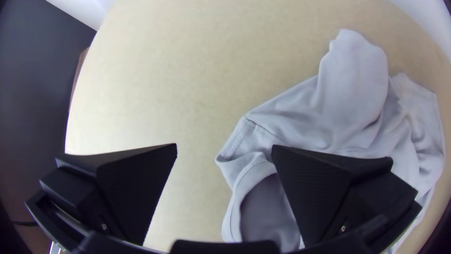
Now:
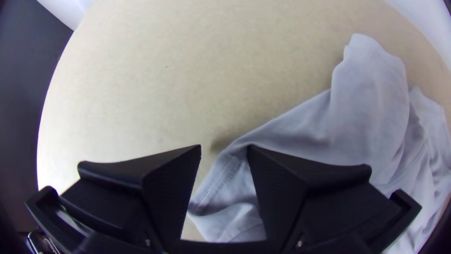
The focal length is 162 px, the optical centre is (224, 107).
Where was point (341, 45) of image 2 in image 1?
[329, 40]
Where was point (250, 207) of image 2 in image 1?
[260, 153]
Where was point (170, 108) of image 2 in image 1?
[203, 88]
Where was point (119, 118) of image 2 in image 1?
[160, 97]
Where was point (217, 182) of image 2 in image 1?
[238, 139]
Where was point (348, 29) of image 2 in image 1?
[338, 26]
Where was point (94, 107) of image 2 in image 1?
[134, 91]
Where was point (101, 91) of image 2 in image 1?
[140, 78]
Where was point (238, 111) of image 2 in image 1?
[252, 88]
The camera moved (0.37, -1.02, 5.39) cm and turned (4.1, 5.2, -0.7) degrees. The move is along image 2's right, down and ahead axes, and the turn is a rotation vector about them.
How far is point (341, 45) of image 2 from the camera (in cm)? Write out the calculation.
In image 1: (329, 40)
Lens distortion: too large to triangulate
Depth by eye ≈ 11.5 cm
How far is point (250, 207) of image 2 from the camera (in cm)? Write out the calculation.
In image 1: (260, 153)
Lens distortion: too large to triangulate
Depth by eye ≈ 9.3 cm
